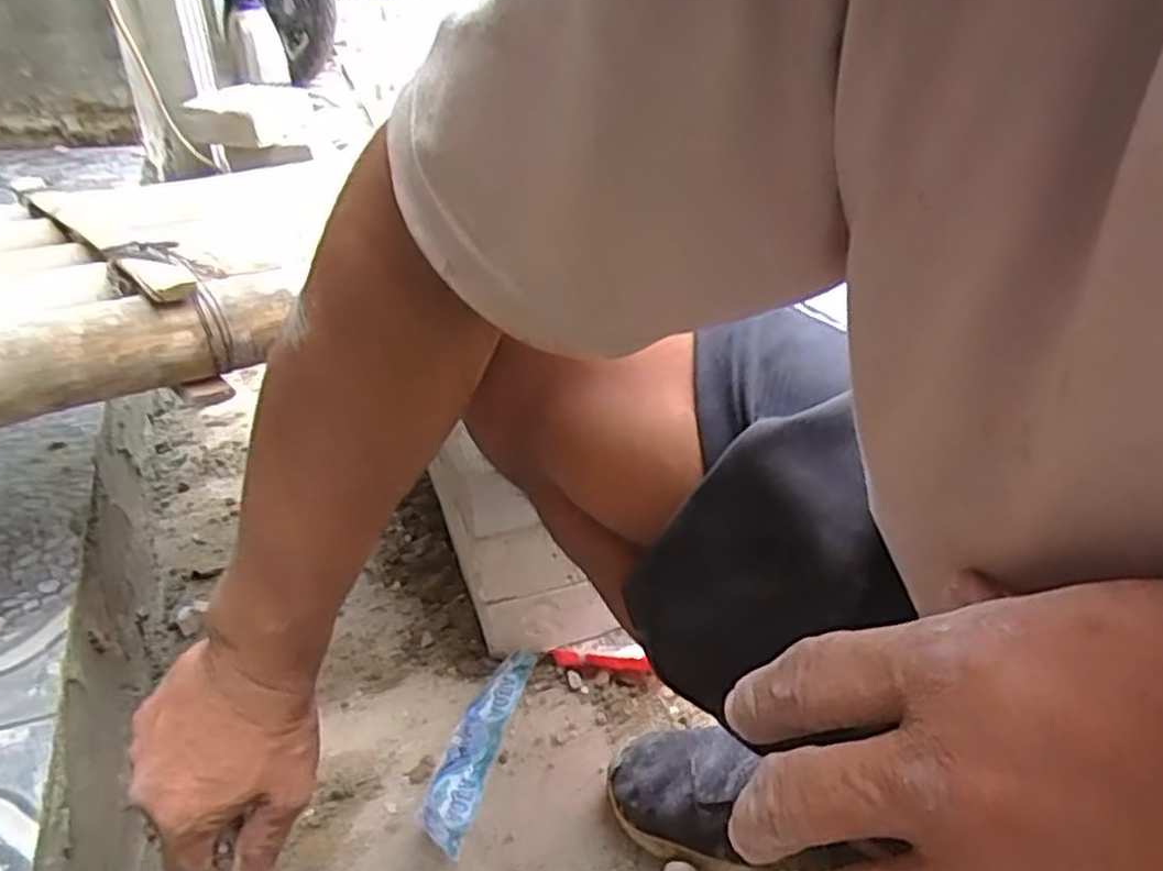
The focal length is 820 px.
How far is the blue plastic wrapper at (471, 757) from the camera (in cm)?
68.3
